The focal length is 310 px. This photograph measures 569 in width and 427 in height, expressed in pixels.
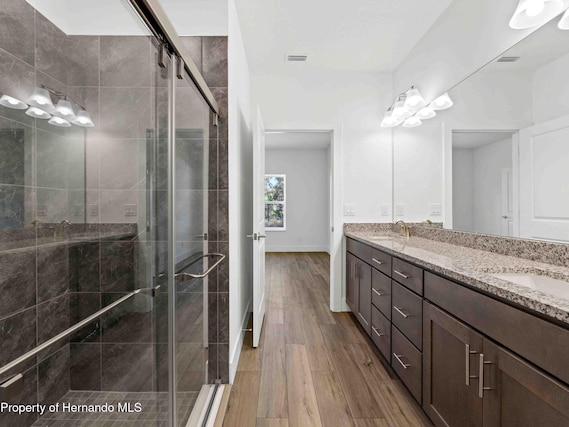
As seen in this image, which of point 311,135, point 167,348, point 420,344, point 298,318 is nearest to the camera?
point 167,348

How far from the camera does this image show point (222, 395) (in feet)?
6.15

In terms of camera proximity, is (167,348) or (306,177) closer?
(167,348)

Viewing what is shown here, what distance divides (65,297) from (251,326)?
246 centimetres

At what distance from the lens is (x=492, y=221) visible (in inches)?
80.7

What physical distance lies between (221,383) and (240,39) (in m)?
2.64

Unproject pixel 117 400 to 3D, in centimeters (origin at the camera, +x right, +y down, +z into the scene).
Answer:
(-48, 54, 88)

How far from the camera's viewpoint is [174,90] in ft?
4.24

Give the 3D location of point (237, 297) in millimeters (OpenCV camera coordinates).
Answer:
(-359, 640, 2323)

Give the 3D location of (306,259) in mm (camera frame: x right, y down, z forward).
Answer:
(483, 1017, 6770)

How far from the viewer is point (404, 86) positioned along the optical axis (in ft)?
10.5

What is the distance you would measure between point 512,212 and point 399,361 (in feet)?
3.74

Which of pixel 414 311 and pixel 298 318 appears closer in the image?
pixel 414 311

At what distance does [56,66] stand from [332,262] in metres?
3.12

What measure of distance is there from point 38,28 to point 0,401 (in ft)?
2.38

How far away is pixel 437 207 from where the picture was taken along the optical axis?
2.83 metres

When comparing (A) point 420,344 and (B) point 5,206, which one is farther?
(A) point 420,344

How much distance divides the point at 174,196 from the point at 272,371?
151 cm

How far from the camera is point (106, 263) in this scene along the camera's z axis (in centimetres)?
84

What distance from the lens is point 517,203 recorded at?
182 cm

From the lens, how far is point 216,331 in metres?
1.96

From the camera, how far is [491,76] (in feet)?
6.72

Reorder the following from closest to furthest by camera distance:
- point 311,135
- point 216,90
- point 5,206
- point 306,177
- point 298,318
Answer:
point 5,206 → point 216,90 → point 298,318 → point 311,135 → point 306,177
